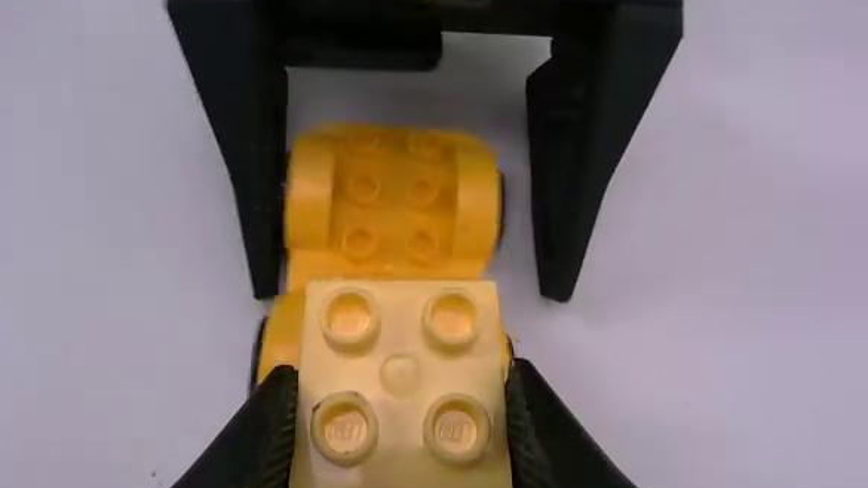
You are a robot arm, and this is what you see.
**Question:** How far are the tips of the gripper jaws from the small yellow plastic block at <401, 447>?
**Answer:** 1.2 centimeters

